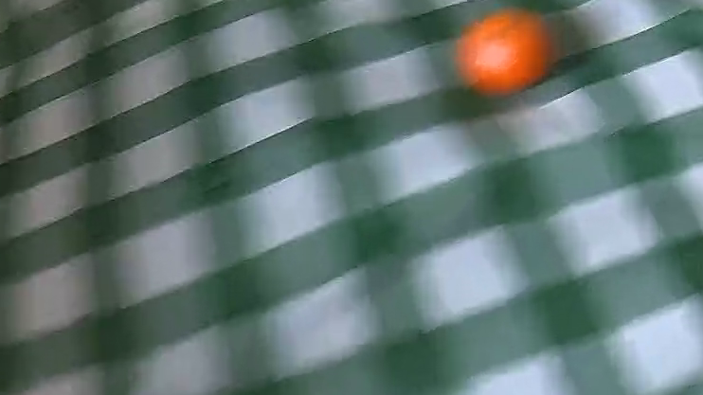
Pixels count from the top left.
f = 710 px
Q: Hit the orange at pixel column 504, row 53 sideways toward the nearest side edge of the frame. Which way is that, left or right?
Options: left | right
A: right
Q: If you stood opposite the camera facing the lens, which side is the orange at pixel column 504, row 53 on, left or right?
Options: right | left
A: left
